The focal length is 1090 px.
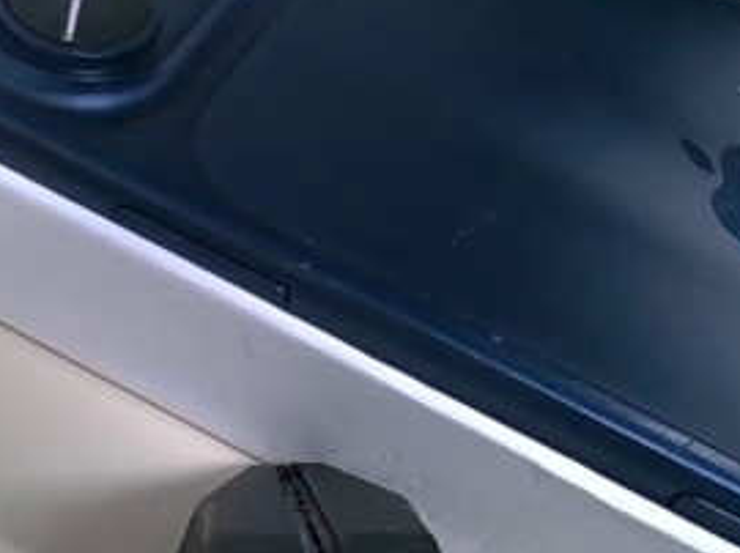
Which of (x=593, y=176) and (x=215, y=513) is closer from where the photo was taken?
(x=215, y=513)

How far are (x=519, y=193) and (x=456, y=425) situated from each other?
1.14 inches

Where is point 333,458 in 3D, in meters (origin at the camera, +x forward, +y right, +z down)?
(0.096, -0.003, 0.016)

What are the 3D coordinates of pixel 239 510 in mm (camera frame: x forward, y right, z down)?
(77, -9, 17)

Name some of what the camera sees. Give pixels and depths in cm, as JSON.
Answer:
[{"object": "white box", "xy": [135, 338], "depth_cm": 9.6}]

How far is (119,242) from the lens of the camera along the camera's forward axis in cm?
8.9

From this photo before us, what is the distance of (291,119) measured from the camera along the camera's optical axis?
0.343ft

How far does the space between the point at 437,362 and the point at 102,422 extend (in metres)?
0.032

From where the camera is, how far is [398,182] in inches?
4.08

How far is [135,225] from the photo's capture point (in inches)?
3.66

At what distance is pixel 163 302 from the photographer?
9.1 centimetres

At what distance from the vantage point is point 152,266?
3.51 inches

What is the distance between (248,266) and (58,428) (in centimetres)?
2.4

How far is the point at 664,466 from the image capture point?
94 mm

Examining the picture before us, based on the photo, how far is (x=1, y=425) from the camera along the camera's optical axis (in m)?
0.097

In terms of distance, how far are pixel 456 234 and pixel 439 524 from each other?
0.026 meters

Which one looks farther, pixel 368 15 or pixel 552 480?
pixel 368 15
